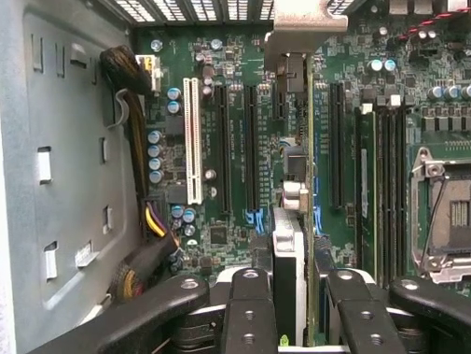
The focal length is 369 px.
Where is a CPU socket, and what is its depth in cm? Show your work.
Location: (461, 216)
Endpoints: (457, 160), (461, 279)
Size in pixels = sqrt((461 - 457)^2 + (279 - 160)^2) = 119 px
Real size: about 8.8 cm
Depth = focal length * real size / size in pixels = 369 * 8.8 / 119 = 27.3 cm
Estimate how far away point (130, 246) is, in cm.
24.3
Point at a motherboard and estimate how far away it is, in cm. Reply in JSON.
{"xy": [439, 85], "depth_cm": 27.4}
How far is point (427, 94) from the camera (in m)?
0.273
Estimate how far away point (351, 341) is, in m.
0.075
